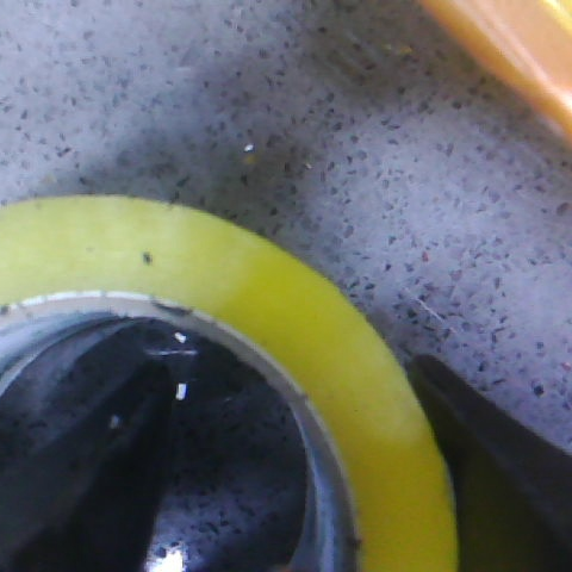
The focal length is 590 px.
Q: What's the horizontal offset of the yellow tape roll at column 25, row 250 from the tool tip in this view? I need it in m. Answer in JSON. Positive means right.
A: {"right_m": -0.036}
